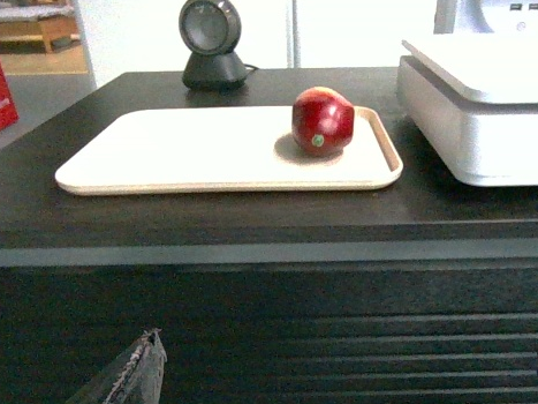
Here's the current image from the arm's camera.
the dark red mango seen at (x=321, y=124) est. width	5.9 centimeters
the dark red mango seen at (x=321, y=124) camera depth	42.2 centimeters
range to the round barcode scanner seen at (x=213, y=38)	68.9 centimeters
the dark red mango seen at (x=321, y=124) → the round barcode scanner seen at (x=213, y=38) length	36.5 centimeters
